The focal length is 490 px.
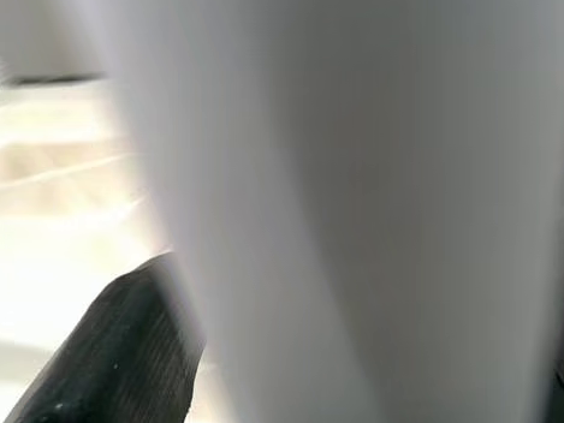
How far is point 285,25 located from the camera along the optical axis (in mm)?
72

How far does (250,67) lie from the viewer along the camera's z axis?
7.8 centimetres

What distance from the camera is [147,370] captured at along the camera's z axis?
6.8 centimetres

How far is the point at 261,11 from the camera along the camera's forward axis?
0.07 metres

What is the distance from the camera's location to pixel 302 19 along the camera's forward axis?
70mm

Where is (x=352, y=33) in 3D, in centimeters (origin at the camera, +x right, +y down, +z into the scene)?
(1.0, -2.5, 6.8)

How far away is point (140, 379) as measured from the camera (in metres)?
0.07

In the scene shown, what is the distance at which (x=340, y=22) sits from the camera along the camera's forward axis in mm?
68

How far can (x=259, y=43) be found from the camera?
7.5cm

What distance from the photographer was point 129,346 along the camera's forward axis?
66 mm

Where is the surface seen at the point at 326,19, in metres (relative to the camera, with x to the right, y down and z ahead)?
(0.006, -0.027, 0.068)

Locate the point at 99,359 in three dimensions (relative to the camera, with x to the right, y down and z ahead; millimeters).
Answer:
(-23, 18, 63)
